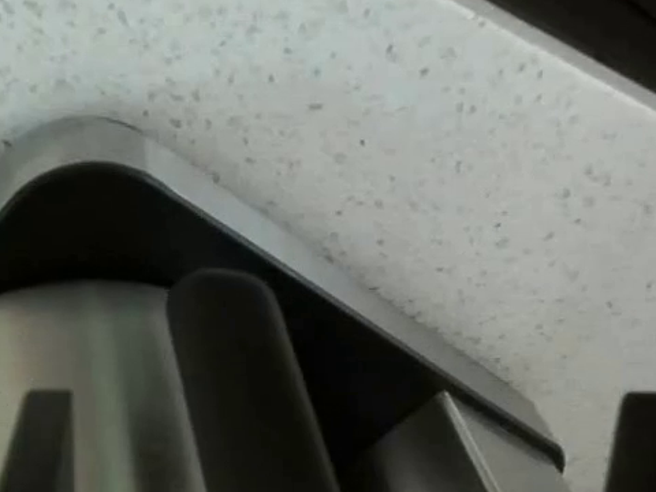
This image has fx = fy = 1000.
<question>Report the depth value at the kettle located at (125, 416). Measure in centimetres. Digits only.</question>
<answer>25.3</answer>
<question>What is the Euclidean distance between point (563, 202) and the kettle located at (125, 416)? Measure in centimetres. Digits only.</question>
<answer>19.1</answer>
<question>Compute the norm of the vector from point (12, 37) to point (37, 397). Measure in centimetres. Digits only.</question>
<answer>16.3</answer>
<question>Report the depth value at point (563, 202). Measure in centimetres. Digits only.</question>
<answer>37.7</answer>
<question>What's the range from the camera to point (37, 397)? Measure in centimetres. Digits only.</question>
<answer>14.3</answer>
